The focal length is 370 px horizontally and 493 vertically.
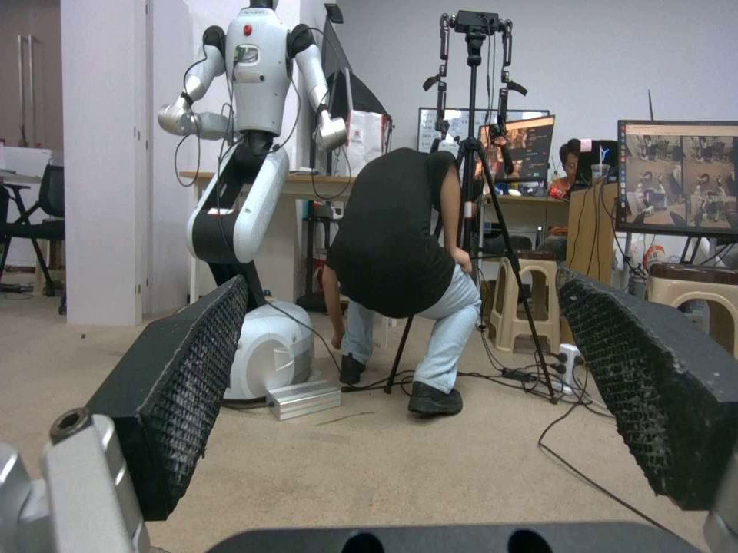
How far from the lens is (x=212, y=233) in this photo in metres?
1.225

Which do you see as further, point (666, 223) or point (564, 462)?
point (666, 223)

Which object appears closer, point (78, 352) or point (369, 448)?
point (369, 448)

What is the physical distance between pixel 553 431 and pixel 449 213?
645 mm

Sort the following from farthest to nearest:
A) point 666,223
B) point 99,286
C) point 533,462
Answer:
point 99,286, point 666,223, point 533,462

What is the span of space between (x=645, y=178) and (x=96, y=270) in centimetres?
267.4

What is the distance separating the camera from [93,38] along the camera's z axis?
80.67 inches

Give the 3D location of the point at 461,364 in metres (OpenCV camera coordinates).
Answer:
(0.439, 0.315, 1.789)

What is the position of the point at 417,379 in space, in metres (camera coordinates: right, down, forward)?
(0.164, 0.264, 1.285)

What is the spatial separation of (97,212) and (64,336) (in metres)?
0.526

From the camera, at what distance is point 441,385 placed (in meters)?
1.282

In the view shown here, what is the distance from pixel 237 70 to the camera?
5.167ft

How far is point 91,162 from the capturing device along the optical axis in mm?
2057

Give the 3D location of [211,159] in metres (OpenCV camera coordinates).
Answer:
(-1.057, -0.589, 2.498)

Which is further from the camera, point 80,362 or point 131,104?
point 131,104

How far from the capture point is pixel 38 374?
1429mm

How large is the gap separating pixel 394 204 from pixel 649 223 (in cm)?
94.4

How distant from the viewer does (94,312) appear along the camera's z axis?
2099 millimetres

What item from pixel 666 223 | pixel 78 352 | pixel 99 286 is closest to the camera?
pixel 666 223

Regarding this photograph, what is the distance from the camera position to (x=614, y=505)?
88.3cm

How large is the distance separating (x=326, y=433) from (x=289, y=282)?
169.8 centimetres

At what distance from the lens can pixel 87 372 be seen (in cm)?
146.4

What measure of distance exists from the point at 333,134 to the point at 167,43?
1703 mm
